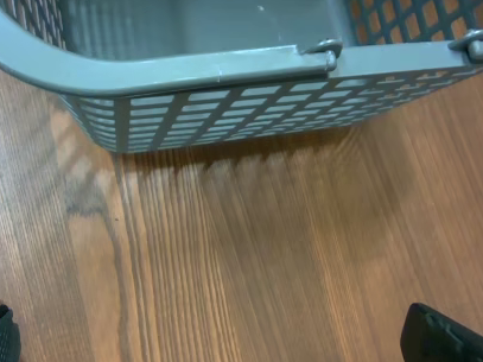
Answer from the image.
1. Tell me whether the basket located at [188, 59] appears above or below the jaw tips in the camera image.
Above.
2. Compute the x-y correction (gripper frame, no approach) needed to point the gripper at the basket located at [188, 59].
10 mm left / 48 mm up.
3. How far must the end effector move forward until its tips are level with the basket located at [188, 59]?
110 mm.
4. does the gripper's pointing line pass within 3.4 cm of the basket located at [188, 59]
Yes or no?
No.
